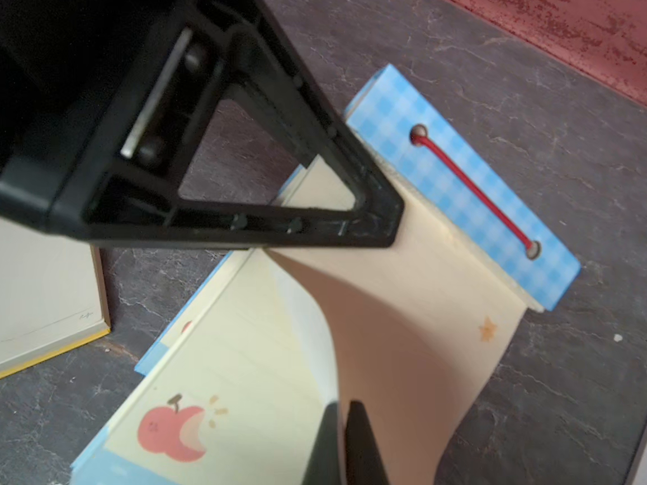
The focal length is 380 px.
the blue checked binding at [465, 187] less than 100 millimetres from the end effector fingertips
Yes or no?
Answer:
yes
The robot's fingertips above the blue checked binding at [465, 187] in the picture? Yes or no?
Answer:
no
